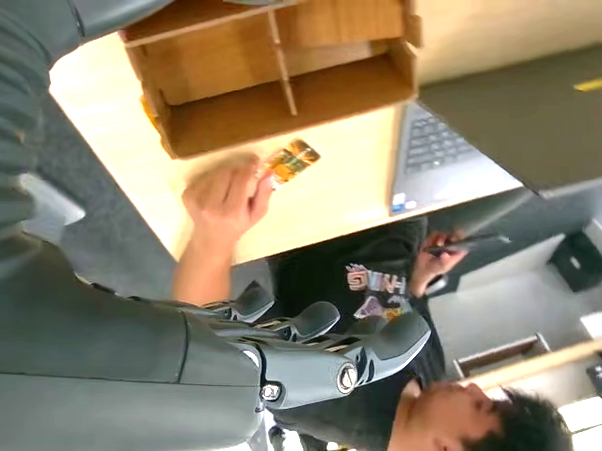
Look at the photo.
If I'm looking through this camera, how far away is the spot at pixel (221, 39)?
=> Roughly 33.7 centimeters
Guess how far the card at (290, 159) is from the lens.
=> Roughly 53.6 centimeters
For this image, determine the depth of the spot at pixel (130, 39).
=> Roughly 26.8 centimeters
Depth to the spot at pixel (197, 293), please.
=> Roughly 57.2 centimeters
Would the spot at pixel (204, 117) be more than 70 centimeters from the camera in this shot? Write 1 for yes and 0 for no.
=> 0
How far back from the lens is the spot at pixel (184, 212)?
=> Roughly 55.9 centimeters
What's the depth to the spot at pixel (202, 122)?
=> Roughly 34.7 centimeters
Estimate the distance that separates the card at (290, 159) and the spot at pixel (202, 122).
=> Roughly 20.2 centimeters
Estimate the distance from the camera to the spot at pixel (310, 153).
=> Roughly 53.6 centimeters
